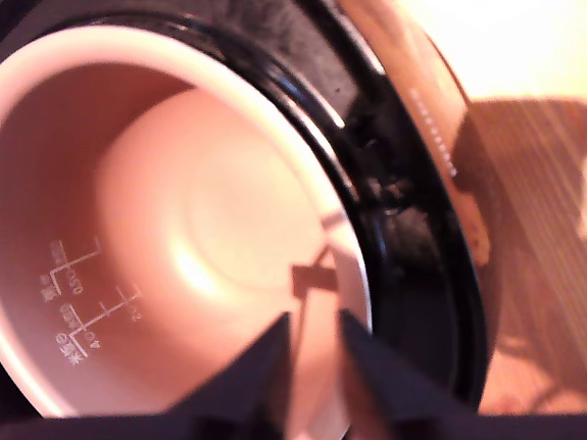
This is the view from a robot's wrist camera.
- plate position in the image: Not in the image
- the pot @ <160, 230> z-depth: 200 millimetres
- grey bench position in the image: Not in frame
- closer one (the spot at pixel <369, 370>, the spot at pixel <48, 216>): The spot at pixel <369, 370>
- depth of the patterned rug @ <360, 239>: No patterned rug in this image
